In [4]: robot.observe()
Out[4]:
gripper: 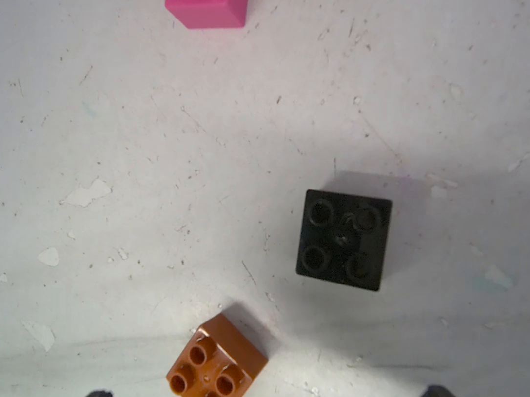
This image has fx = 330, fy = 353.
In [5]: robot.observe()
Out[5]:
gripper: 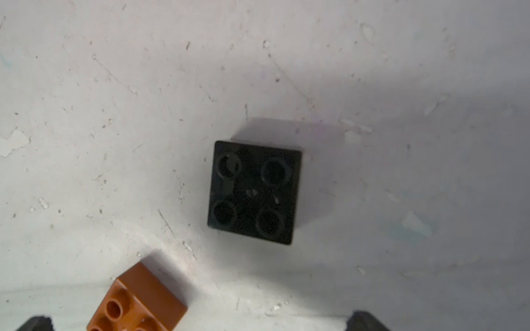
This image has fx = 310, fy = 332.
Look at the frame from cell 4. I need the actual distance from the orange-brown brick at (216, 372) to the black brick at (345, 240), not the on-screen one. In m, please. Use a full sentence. The 3D distance between the orange-brown brick at (216, 372) and the black brick at (345, 240) comes to 0.077 m.
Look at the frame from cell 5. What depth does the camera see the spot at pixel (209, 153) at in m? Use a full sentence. The spot at pixel (209, 153) is at a depth of 0.137 m.
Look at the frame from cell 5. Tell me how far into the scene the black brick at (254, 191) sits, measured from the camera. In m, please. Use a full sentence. In camera coordinates, the black brick at (254, 191) has a depth of 0.115 m.
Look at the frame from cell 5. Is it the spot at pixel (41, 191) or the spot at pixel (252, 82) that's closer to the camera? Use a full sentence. Comparing the spot at pixel (41, 191) with the spot at pixel (252, 82), the nearer to the camera is the spot at pixel (252, 82).
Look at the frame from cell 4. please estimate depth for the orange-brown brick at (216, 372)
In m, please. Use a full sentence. The distance from the camera to the orange-brown brick at (216, 372) is 0.137 m.
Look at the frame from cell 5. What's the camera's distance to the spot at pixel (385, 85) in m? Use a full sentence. Relative to the camera, the spot at pixel (385, 85) sits at a depth of 0.125 m.
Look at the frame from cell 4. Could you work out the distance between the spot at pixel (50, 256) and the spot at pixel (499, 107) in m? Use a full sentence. The spot at pixel (499, 107) lies at a distance from the spot at pixel (50, 256) of about 0.239 m.
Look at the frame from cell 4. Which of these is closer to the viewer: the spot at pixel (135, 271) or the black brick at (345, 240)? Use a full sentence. Of the two, the spot at pixel (135, 271) and the black brick at (345, 240), the one nearest the camera is the black brick at (345, 240).
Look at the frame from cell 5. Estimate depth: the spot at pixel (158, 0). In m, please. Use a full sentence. The scene depth at the spot at pixel (158, 0) is 0.134 m.
